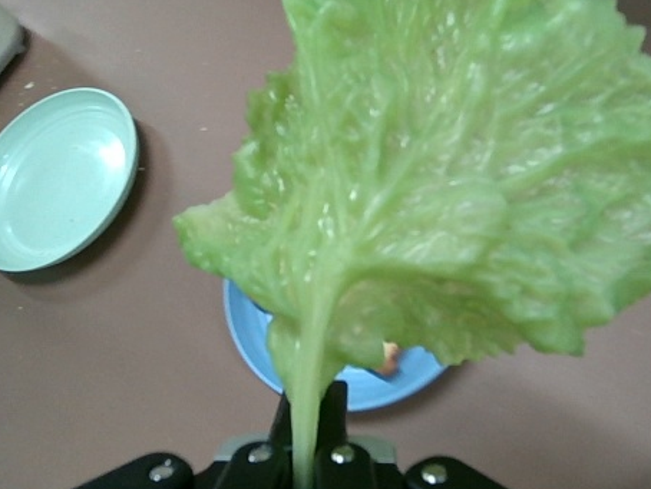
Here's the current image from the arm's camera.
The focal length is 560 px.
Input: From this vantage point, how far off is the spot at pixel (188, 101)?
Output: About 553 mm.
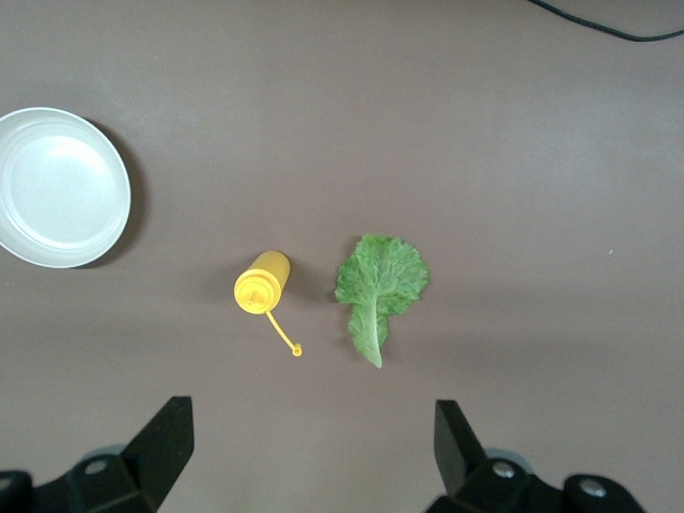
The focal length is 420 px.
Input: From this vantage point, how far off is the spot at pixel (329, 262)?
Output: About 561 mm.
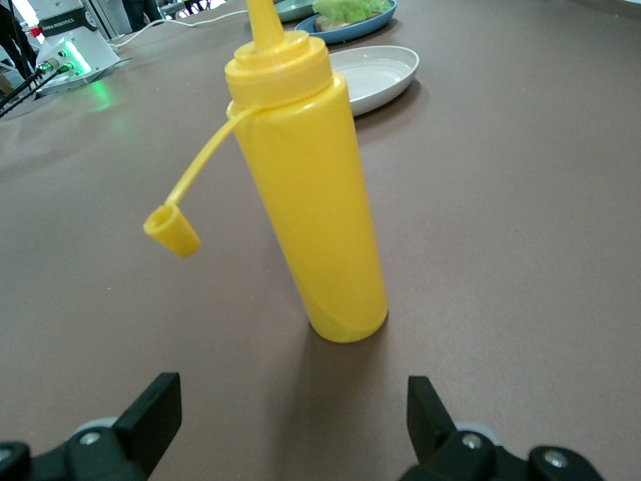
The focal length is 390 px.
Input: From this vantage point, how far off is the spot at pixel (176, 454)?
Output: About 187 mm.
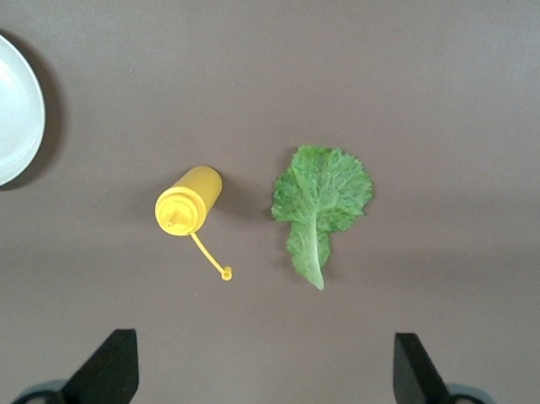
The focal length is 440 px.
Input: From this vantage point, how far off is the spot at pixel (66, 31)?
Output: About 517 mm.
